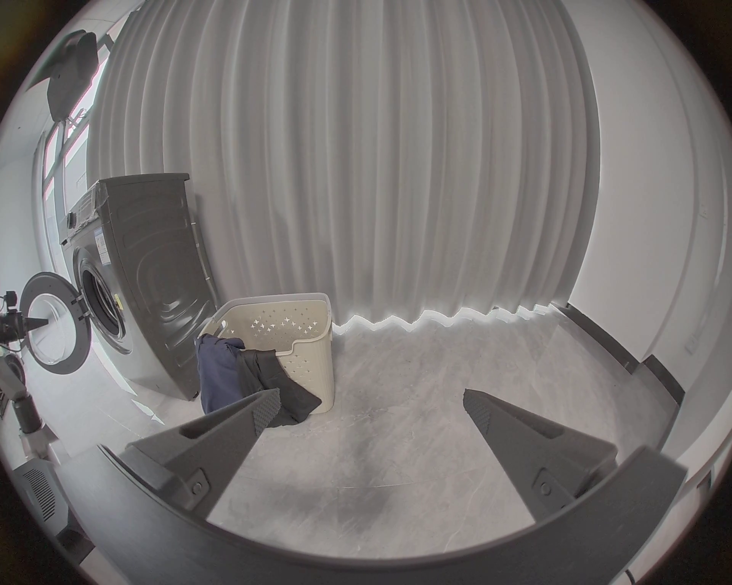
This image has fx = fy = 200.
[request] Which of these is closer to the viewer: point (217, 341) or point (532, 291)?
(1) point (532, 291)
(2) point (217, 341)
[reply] (2)
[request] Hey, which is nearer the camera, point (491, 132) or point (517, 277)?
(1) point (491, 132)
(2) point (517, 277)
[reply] (1)
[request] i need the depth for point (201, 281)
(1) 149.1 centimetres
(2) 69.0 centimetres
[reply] (2)
